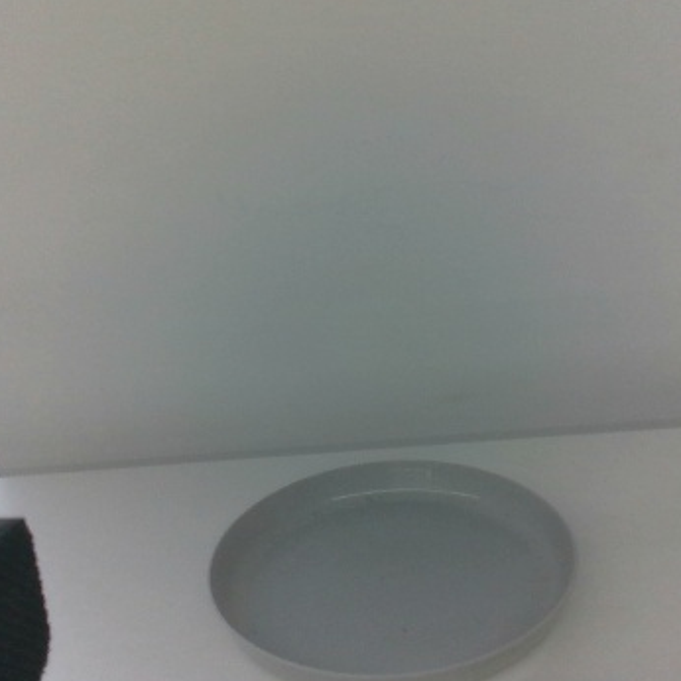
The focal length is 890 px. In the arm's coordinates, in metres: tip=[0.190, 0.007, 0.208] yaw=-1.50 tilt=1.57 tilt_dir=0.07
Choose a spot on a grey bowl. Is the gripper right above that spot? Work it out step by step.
Grey bowl: pixel (390, 571)
Going straight down, the gripper lands: below the image
Gap right in the image ≈ 0.006 m
Gap up in the image ≈ 0.290 m
Image right, in the arm's axes = (cos(yaw), sin(yaw)) = (cos(-1.50), sin(-1.50)) = (0.071, -0.997)
Image up, in the arm's axes = (-sin(yaw), cos(yaw)) = (0.997, 0.071)
Move = gap right × image right + gap up × image up = 0.006 × (0.071, -0.997) + 0.290 × (0.997, 0.071) = (0.290, 0.015) m
Goal = tip + move = (0.190, 0.007) + (0.290, 0.015) = (0.480, 0.022) m
Length of the move = √(0.290² + 0.015²) = 0.290 m
Lined up (within 0.02 m)? 0.290 ≥ 0.02, so no
